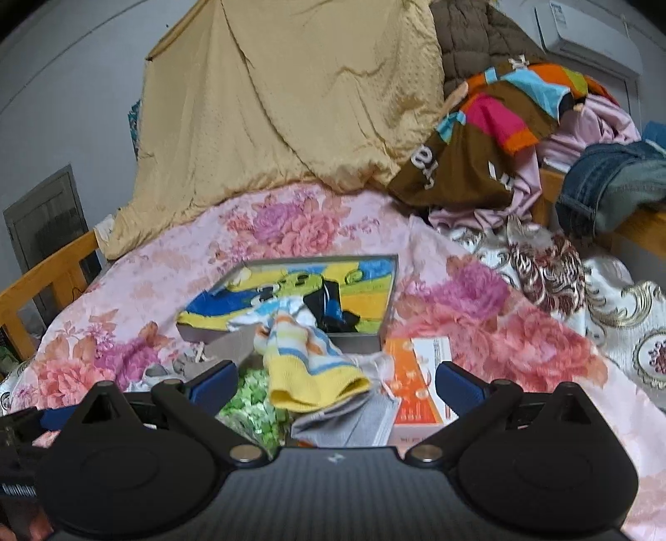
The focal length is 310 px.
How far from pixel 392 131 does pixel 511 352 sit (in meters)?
0.74

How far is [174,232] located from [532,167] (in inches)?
34.44

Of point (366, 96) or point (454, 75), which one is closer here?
point (454, 75)

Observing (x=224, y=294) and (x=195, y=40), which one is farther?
(x=195, y=40)

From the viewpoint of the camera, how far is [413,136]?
0.71 metres

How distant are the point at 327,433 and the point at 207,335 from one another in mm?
293

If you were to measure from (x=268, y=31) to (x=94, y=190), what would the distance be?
45.54 inches

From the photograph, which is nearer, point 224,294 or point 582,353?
point 582,353

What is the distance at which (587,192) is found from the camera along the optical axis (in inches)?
11.71

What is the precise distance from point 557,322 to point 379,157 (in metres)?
0.59

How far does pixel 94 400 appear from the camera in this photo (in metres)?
0.06

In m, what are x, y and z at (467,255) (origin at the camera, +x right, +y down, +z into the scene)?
(0.220, -0.056, 0.486)

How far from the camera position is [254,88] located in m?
0.90

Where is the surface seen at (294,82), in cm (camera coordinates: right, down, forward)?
(-14.5, -71.7, 89.0)

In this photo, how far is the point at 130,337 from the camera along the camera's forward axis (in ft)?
1.41

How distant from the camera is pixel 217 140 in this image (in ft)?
2.81

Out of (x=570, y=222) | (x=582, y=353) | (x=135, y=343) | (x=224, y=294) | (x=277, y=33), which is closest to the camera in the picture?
(x=582, y=353)

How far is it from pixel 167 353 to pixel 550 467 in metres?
0.52

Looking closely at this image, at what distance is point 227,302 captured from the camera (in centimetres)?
58.3

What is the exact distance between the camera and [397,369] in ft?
1.04

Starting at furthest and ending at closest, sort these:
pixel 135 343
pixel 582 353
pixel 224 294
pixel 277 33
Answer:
pixel 277 33, pixel 224 294, pixel 135 343, pixel 582 353

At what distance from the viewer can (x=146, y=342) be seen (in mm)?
435

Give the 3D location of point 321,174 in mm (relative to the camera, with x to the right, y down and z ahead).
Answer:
(-41, -300, 771)
